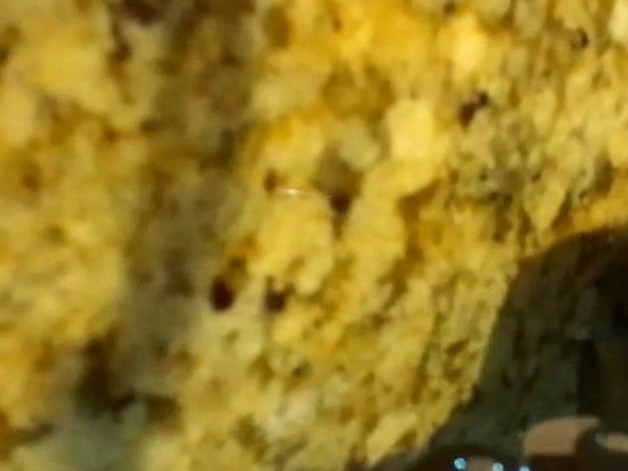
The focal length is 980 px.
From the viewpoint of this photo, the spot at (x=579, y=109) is 167 mm away.
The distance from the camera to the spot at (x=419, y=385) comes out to 158 mm.
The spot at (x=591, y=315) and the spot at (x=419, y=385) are 50 mm apart.
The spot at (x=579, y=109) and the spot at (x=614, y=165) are 18 mm apart.
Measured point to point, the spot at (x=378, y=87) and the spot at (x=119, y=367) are 50 mm apart.
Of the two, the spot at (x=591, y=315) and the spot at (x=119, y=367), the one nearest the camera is the spot at (x=119, y=367).
